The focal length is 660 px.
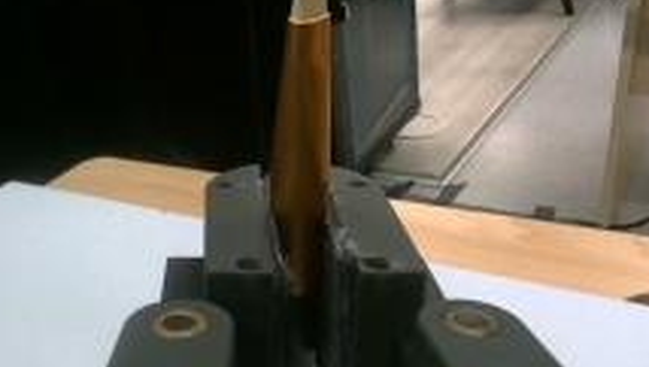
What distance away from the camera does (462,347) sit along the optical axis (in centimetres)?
7.4

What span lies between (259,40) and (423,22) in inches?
79.87

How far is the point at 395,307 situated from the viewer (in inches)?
3.29

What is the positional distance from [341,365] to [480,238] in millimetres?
406

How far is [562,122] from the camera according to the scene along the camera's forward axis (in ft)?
7.104

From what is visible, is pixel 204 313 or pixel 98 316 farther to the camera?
pixel 98 316

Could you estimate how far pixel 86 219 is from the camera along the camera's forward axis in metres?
0.525

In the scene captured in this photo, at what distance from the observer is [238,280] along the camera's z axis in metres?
0.083

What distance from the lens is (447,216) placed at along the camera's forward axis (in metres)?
0.507

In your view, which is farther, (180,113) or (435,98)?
(435,98)

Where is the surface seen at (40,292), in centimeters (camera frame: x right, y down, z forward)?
(-19.8, 7.6, 43.8)

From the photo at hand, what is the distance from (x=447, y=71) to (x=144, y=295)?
241.3cm

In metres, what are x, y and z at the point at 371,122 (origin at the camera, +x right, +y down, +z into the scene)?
(0.132, -0.174, 1.983)

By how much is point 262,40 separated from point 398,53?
0.746m

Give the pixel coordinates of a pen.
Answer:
(301, 113)

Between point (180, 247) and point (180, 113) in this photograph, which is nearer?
point (180, 247)

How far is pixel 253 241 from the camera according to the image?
0.299ft

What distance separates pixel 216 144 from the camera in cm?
161.1
